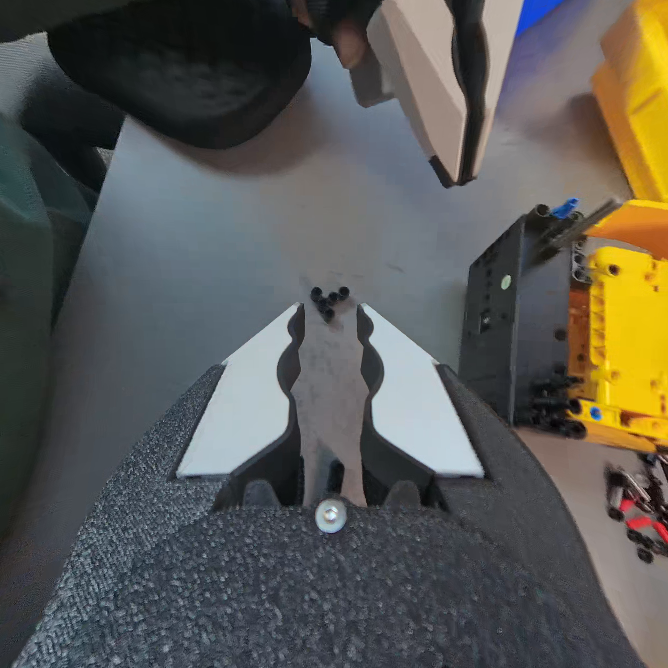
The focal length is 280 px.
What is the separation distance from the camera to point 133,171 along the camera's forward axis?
0.186m

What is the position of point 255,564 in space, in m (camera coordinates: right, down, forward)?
(-0.013, 0.037, 0.045)

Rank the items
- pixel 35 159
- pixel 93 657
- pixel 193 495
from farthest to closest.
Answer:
pixel 35 159 > pixel 193 495 > pixel 93 657

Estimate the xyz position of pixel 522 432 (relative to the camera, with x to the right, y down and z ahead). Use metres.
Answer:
(0.129, 0.068, 0.192)

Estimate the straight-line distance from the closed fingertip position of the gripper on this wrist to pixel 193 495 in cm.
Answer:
11.0

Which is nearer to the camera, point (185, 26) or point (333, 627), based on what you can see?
point (333, 627)

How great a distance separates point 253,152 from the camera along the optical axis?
0.200 m

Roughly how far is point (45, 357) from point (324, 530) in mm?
191

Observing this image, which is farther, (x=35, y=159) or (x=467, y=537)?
(x=35, y=159)

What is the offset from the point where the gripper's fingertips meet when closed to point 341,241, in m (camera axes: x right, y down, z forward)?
(0.006, -0.051, 0.045)

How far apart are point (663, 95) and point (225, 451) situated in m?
0.341

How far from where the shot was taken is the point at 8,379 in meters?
0.136

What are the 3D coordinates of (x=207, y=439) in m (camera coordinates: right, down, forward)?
(-0.031, 0.026, 0.069)

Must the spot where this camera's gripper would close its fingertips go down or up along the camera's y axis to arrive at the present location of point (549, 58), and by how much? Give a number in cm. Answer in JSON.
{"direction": "up", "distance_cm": 23.7}

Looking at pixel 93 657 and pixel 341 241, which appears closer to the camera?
pixel 93 657

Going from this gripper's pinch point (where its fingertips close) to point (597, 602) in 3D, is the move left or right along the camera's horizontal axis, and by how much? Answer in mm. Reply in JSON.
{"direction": "right", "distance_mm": 42}

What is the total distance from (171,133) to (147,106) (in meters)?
0.019

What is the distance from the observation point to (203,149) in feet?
0.641

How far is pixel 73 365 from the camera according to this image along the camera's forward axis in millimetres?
161

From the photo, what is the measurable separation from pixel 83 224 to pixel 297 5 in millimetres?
178

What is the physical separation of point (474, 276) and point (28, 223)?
25.4 cm

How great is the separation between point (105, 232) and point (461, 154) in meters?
0.206

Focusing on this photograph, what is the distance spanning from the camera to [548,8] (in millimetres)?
253

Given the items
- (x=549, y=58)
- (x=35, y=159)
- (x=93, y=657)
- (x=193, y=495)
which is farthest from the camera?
(x=549, y=58)

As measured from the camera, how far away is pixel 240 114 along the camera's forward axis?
0.615 ft

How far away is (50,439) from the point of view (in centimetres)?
15.4

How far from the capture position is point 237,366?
0.093 metres
